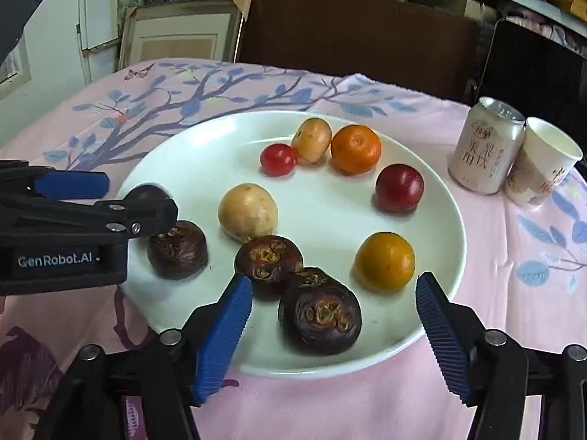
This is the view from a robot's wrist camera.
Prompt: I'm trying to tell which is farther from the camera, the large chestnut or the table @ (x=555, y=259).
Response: The table, I'd say.

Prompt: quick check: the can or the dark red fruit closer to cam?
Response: the dark red fruit

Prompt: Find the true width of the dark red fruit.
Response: Best guess: 38 millimetres.

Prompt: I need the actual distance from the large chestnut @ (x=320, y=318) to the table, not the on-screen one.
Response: Looks like 230 millimetres.

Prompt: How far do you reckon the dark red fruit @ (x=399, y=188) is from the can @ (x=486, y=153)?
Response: Looks like 113 millimetres.

